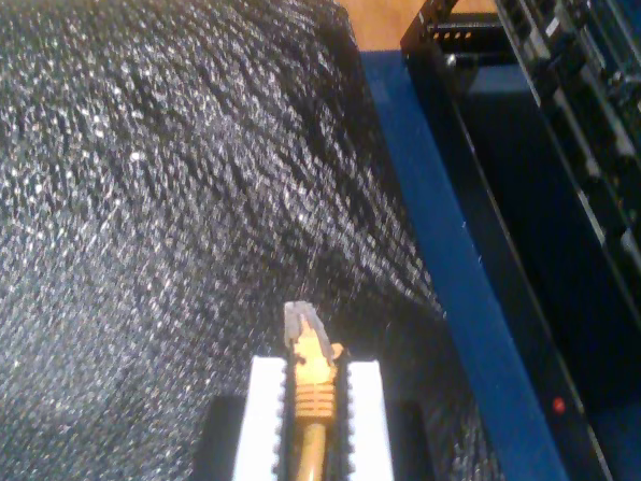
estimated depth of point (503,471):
47 cm
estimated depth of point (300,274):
47 cm
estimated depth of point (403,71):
63 cm
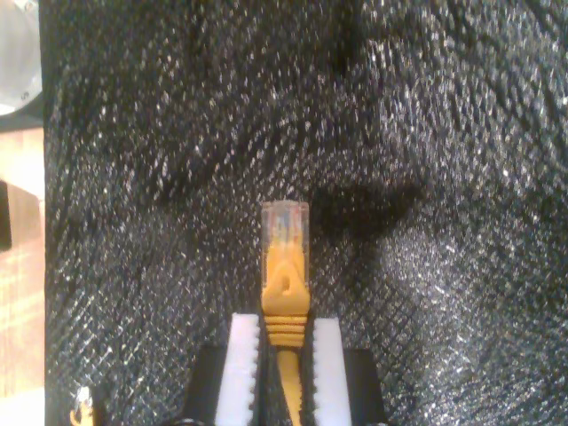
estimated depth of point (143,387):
40 cm
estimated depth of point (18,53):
51 cm
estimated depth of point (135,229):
41 cm
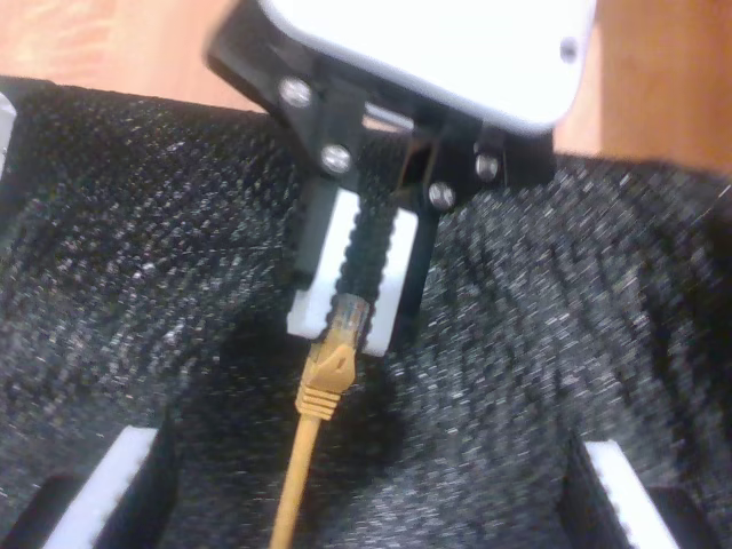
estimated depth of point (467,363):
46 cm
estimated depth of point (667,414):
46 cm
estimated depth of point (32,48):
60 cm
